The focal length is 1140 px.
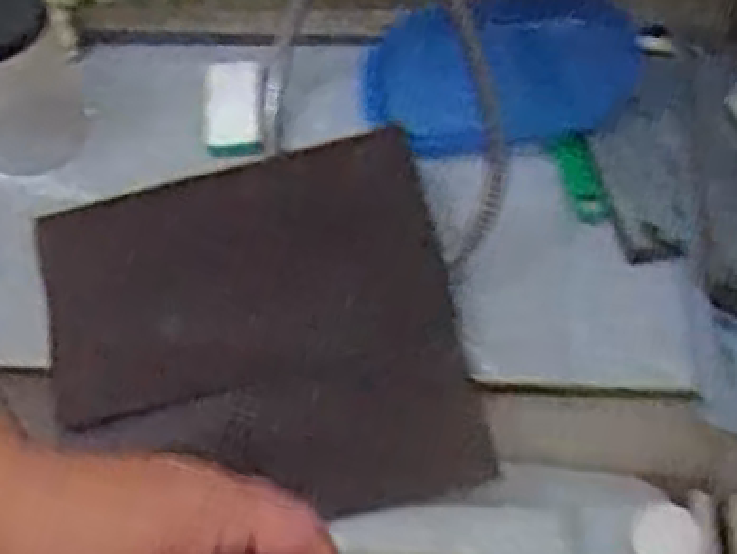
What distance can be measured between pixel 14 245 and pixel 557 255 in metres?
0.378

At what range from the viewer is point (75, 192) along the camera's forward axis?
0.823 m

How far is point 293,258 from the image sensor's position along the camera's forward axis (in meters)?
0.756

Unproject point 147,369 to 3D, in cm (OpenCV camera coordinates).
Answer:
(-14.6, 6.0, 76.9)

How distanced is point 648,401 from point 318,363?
0.701 ft

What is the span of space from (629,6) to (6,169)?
474mm

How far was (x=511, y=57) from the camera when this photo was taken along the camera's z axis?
0.825m

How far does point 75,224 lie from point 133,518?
0.426 metres

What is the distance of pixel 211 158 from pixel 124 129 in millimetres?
73

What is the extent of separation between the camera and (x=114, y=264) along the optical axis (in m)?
0.786

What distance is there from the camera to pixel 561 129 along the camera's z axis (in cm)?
80.1

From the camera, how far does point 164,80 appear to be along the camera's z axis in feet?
2.799

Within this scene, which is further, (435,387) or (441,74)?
(441,74)

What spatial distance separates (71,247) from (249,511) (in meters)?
0.416

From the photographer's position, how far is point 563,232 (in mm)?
800

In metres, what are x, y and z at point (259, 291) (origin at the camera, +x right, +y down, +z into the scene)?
(-0.072, 0.009, 0.758)

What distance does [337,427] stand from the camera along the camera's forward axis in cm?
76.1

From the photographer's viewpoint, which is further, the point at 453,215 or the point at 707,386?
the point at 453,215

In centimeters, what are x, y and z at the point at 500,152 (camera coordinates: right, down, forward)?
(9.4, -8.8, 80.4)

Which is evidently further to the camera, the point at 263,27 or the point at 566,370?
the point at 263,27

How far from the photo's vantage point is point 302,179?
772 mm
